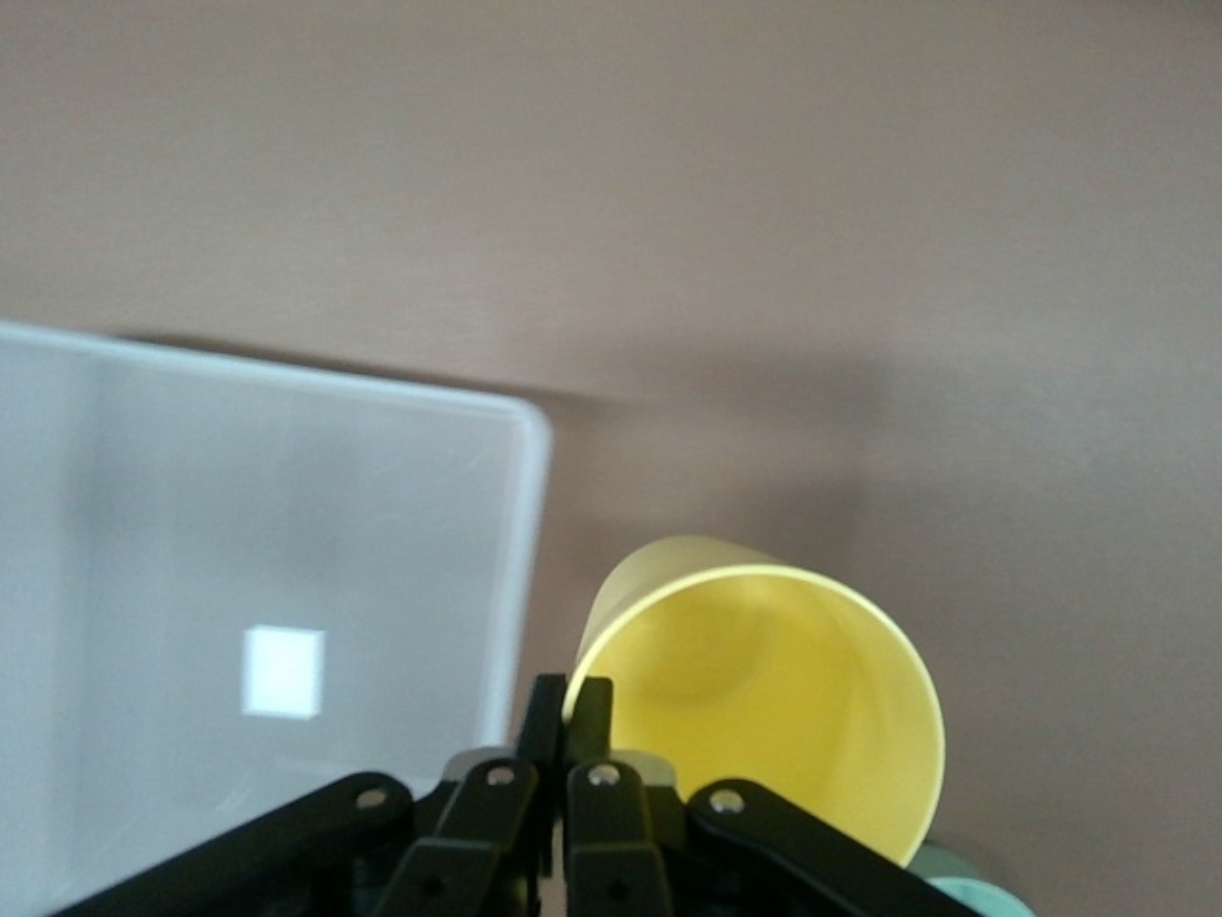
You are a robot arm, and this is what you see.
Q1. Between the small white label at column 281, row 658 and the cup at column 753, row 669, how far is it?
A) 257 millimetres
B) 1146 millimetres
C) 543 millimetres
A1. A

